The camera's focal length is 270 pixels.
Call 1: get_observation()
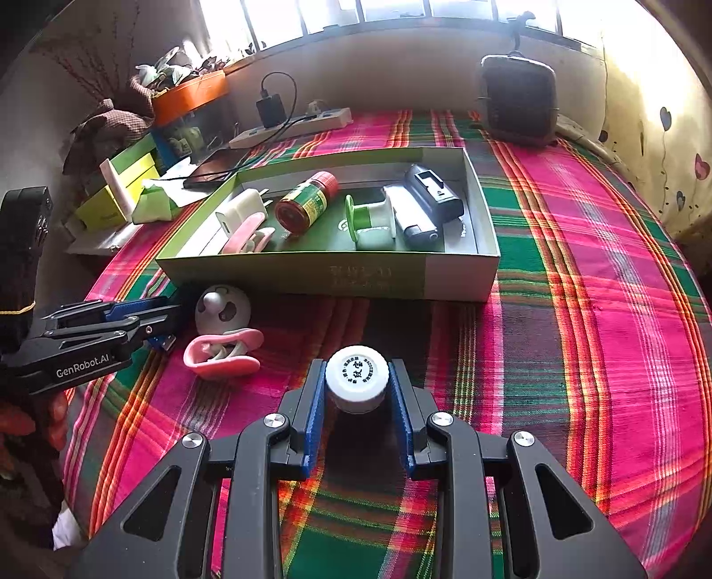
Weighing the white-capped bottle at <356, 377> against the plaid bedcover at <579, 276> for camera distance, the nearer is the white-capped bottle.
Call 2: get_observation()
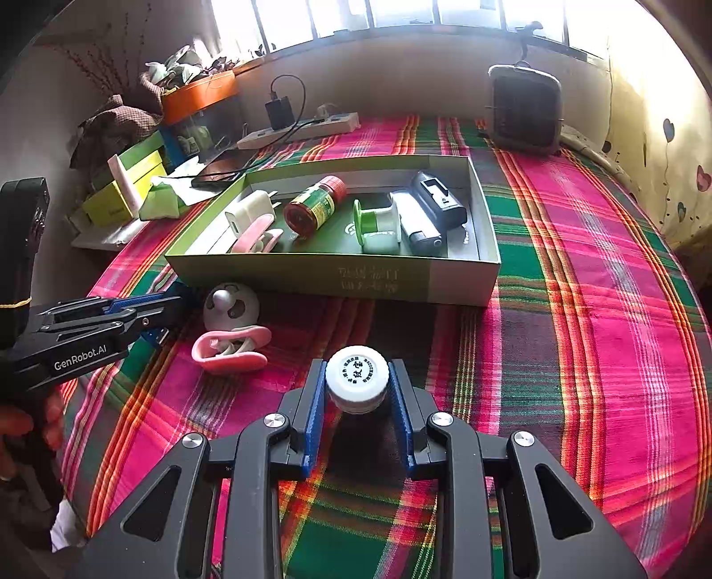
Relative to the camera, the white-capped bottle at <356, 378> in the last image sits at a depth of 10.8 centimetres.
